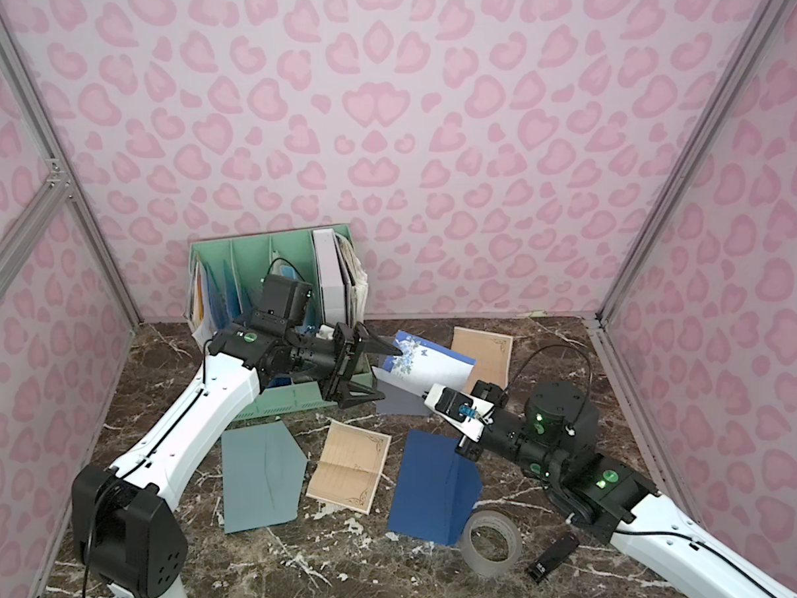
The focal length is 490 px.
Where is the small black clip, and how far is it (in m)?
(553, 560), 0.830 m
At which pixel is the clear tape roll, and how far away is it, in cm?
(489, 543), 87.9 cm
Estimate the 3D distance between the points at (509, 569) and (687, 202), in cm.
79.5
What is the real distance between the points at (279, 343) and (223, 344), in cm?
6.6
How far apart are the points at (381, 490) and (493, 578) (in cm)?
24.5
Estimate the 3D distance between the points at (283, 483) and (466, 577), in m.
0.37
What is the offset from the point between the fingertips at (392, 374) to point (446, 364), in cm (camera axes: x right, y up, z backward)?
8.1, 1.6, -0.3
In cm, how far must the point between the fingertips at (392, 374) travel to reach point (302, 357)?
14.6
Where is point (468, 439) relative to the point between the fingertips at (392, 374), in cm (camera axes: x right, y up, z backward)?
8.4, -7.9, 11.6
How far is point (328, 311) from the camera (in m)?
0.98
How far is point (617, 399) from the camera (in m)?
1.09
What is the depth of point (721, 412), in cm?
91.4
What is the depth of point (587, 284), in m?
1.21
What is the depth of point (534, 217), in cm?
107.0
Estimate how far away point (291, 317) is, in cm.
65.3
